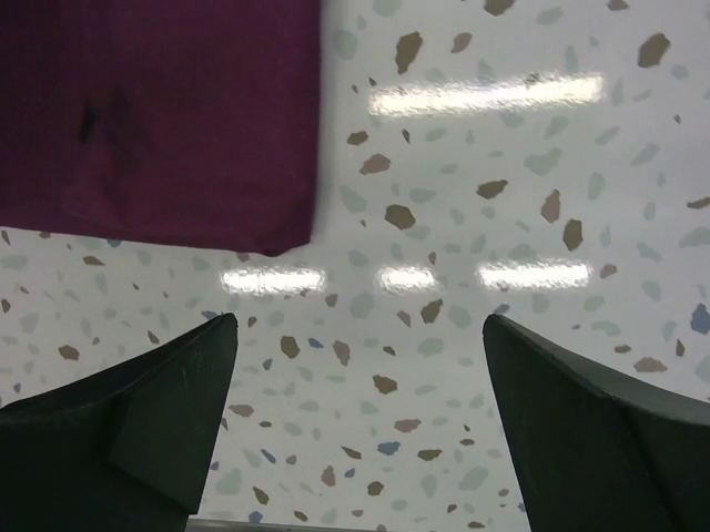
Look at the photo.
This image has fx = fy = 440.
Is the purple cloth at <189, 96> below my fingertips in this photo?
no

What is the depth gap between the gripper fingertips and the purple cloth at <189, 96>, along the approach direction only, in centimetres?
18

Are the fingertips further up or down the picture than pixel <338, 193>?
down

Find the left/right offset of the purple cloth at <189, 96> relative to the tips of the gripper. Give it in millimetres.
left 110

